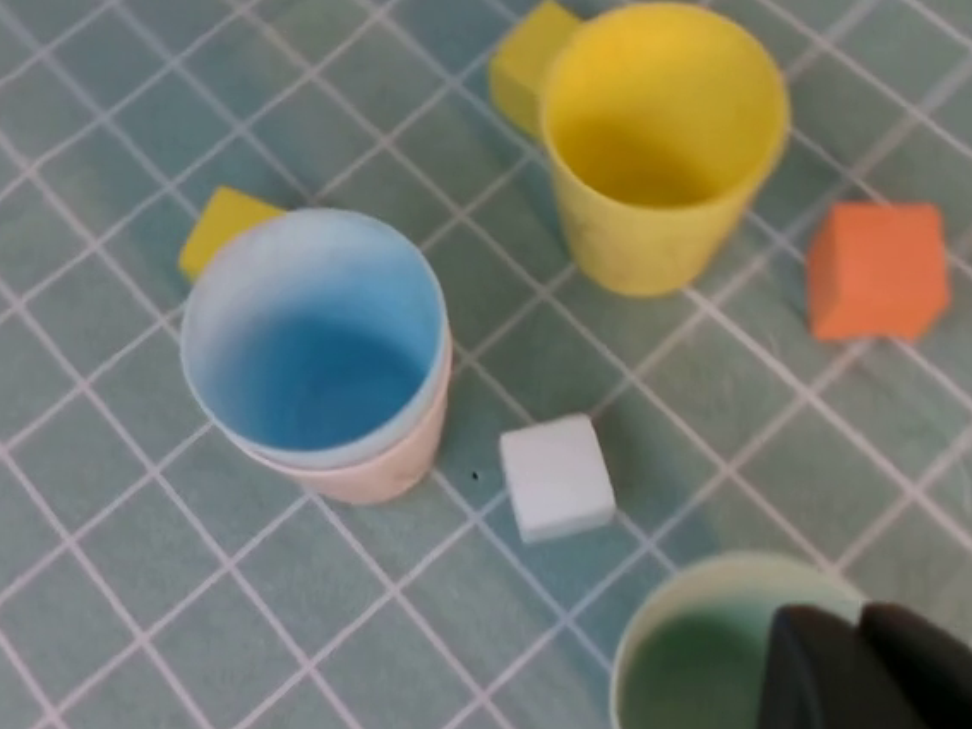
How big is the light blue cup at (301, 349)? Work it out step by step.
Physical span ≈ 7.5 cm
Endpoints: (206, 410), (430, 267)
Apparent span = √((430 − 206)² + (410 − 267)²) = 266 px
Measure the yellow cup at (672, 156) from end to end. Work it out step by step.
Physical span ≈ 8.8 cm
Endpoints: (601, 16), (718, 245)
Apparent span = √((718 − 601)² + (245 − 16)²) = 257 px
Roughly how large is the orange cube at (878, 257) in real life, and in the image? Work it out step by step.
Physical span ≈ 4.5 cm
Endpoints: (878, 204), (878, 335)
Apparent span = 335 − 204 = 131 px
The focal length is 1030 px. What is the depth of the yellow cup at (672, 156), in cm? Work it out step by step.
Distance = focal length × physical span ÷ apparent span = 1030 × 8.8 ÷ 257 = 35.3 cm
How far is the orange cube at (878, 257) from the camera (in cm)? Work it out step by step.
Distance = focal length × physical span ÷ apparent span = 1030 × 4.5 ÷ 131 = 35.4 cm
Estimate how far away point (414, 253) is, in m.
0.290
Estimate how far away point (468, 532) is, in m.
0.370
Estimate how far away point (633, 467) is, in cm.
37.1
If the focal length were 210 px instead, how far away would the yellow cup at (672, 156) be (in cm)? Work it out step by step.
Distance = focal length × physical span ÷ apparent span = 210 × 8.8 ÷ 257 = 7.2 cm
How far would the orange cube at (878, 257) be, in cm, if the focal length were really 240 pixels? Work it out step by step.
Distance = focal length × physical span ÷ apparent span = 240 × 4.5 ÷ 131 = 8.2 cm
